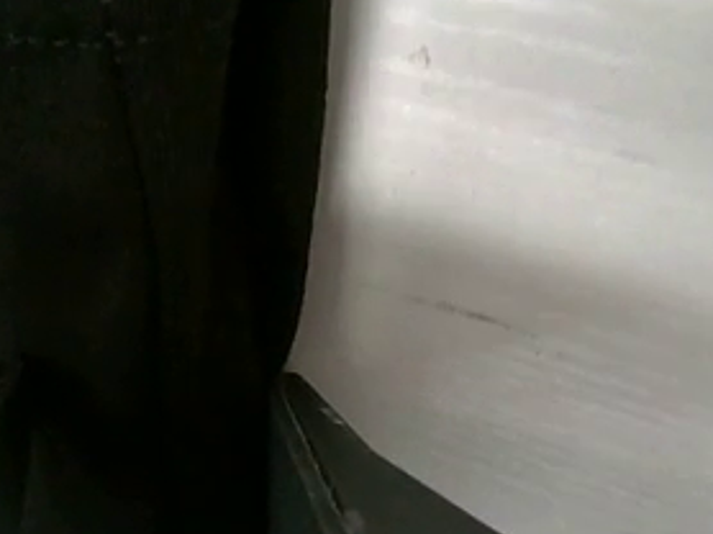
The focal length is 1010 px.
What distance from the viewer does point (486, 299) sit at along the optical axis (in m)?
0.130

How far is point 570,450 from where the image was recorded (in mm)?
137

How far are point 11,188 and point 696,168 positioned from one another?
0.081 metres

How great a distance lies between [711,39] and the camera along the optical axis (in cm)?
10.7

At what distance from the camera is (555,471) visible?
139 mm

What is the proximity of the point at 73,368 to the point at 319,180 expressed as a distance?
0.145ft

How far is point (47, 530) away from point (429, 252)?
8.3 cm

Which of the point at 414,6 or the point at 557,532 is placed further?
the point at 557,532

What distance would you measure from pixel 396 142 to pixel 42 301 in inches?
2.08

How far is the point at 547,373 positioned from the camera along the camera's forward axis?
0.132 m

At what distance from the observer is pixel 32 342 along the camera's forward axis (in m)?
0.140

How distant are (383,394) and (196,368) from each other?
2.7 cm

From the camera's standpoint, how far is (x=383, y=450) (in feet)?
0.489

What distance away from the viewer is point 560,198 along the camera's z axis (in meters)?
0.121

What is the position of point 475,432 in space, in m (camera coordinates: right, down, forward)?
(0.016, 0.023, 0.141)

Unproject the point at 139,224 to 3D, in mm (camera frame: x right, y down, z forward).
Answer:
(-27, -5, 124)

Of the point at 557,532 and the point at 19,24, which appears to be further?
the point at 557,532

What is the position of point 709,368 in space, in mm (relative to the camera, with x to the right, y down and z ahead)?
(40, 12, 124)

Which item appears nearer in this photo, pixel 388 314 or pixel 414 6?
pixel 414 6

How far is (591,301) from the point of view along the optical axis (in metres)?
0.125

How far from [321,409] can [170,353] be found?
22 millimetres
